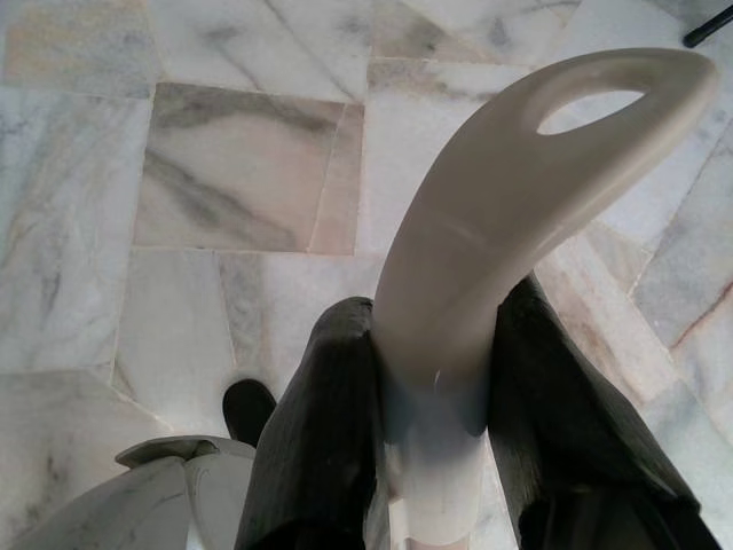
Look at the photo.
Point (165, 379) is farther from the camera than point (424, 385) by 581 mm.
Point (688, 258) is farther from the camera than point (186, 521) by 518 mm.
Measured in 3D, the distance from point (132, 190) to point (186, 521) is 566 mm.
Relative to the camera, point (132, 190) sits at a depth of 688 mm.
The depth of point (676, 230) is 774 mm.
Point (617, 334) sits 740 mm from the camera.
